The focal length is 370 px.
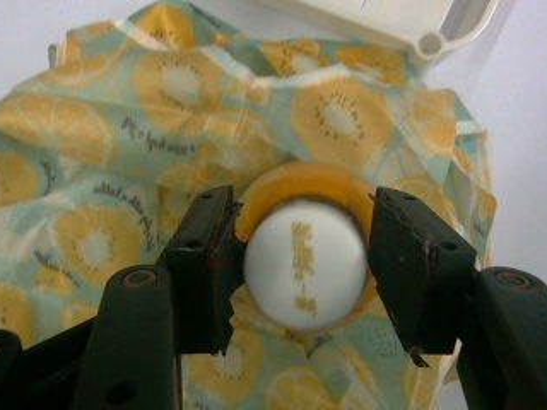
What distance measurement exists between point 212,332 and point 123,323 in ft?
0.079

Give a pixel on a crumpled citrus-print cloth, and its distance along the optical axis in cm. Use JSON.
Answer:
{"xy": [79, 171], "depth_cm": 18.7}

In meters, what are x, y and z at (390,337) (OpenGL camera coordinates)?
(0.060, -0.068, -0.190)

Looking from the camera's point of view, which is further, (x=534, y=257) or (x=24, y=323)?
(x=534, y=257)

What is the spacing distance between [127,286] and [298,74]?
0.478 feet

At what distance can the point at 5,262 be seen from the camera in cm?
18.3

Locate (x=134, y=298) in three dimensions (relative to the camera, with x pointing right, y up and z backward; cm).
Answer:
(-2.5, -1.7, -6.6)

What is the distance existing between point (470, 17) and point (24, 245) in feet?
0.949

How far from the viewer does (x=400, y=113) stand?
0.568ft

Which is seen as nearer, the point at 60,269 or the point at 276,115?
the point at 276,115

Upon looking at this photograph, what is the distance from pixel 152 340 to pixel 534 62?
0.279 m

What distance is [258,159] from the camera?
0.578 ft

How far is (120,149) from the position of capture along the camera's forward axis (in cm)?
17.5

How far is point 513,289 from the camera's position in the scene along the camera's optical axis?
0.218 feet

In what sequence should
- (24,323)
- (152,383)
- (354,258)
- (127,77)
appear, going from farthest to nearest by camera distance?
(24,323), (127,77), (354,258), (152,383)

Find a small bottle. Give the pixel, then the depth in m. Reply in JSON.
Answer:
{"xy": [301, 275], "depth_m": 0.100}

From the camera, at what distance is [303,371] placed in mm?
173

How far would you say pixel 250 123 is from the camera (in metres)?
0.178

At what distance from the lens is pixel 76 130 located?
0.167 m
